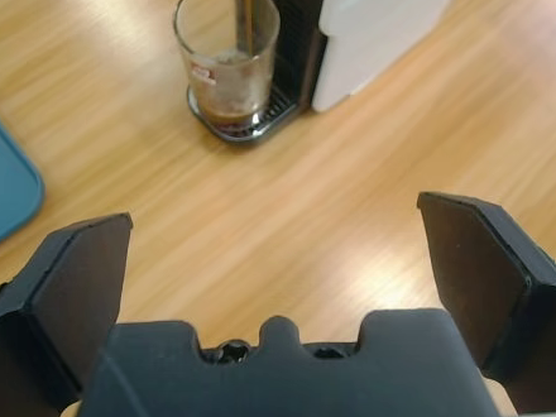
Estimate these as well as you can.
distance camera the coffee at pixel (240, 111)
Tell me briefly. -> It's roughly 30.6 cm from the lens.
Point (138, 24): how much farther than point (58, 175)? Tell me briefly. -> Close to 6.4 cm.
In this image, which is closer: point (104, 134) or point (412, 58)? Tell me briefly. -> Looks like point (104, 134).
Kindly provide the distance between point (138, 24) and the coffee at pixel (240, 111). Tell me briefly. -> Estimated: 17.6 cm.
If I'm looking through this camera, how far away is point (167, 225)? Tell me briefly. -> Approximately 31.8 cm.
Camera-to-point (523, 9) range? Tell me briefly. -> About 44.0 cm.
